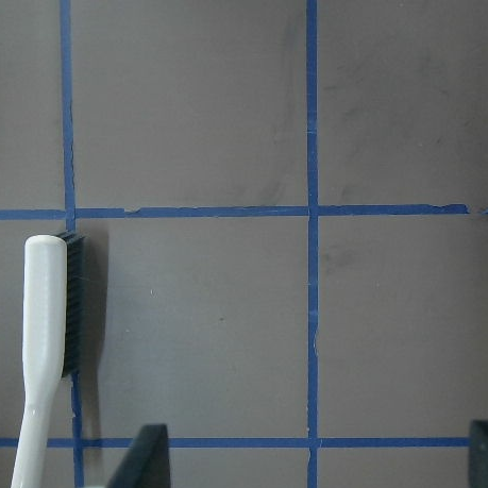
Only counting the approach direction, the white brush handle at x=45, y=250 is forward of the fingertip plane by 28.7 cm.
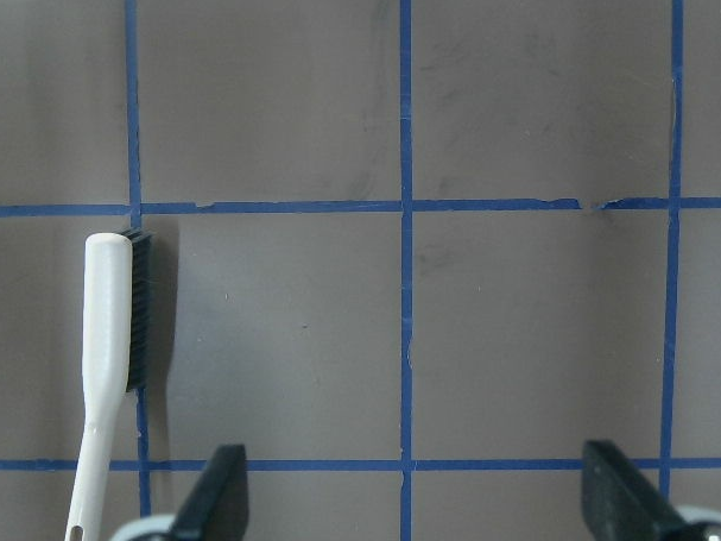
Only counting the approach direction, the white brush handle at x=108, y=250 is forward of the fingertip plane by 28.6 cm.
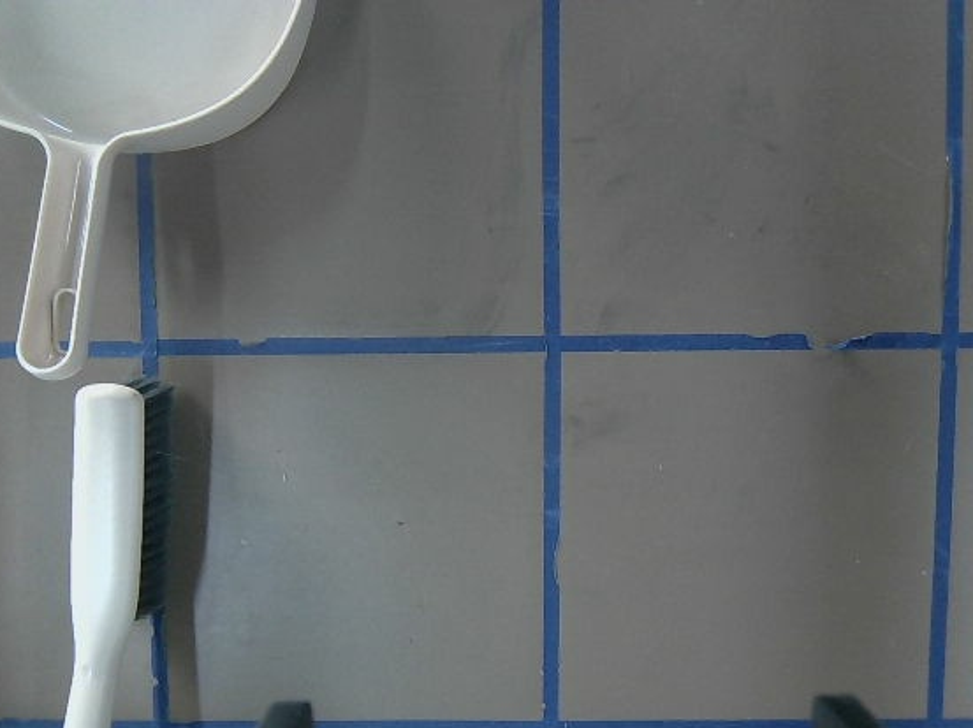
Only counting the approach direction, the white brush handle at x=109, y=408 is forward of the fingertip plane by 28.6 cm.
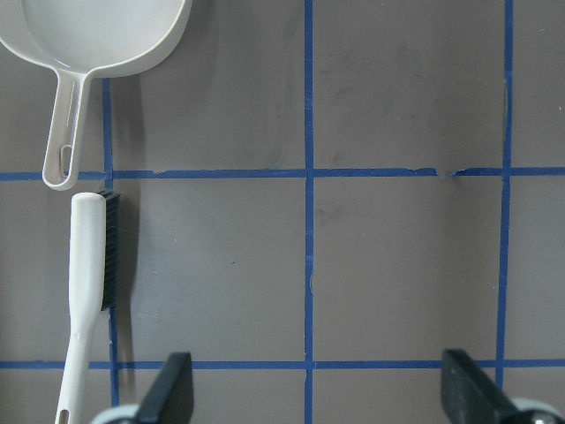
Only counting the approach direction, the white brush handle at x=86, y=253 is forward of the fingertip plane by 29.0 cm.
